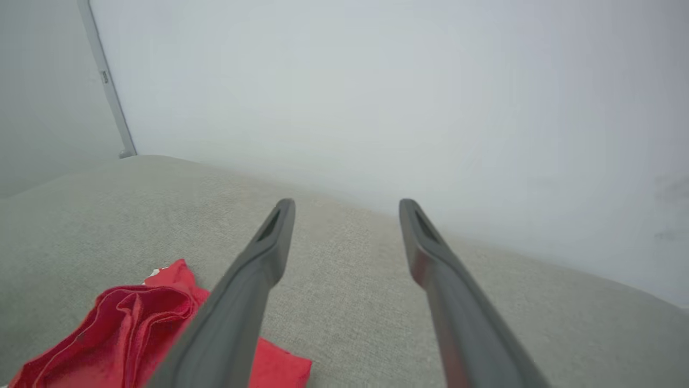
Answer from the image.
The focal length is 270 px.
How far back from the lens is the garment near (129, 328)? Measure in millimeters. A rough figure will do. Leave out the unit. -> 190
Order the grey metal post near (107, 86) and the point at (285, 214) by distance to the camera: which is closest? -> point at (285, 214)
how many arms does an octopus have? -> eight
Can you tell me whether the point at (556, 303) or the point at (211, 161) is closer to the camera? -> point at (556, 303)
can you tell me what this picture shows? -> two grey gripper fingers reach over a grey textured surface with a crumpled red cloth at the lower left and a plain pale wall behind.
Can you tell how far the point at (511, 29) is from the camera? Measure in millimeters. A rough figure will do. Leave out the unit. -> 397
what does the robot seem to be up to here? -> probably picking up or folding cloth
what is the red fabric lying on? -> a grey, textured surface
